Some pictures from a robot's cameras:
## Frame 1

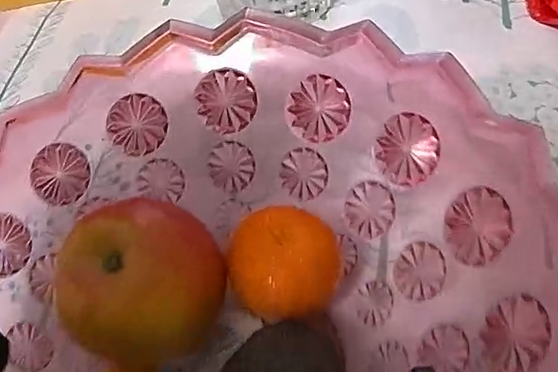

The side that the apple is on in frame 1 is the left.
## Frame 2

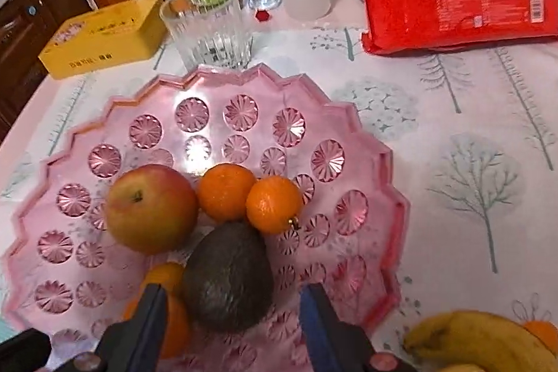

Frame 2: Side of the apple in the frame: left.
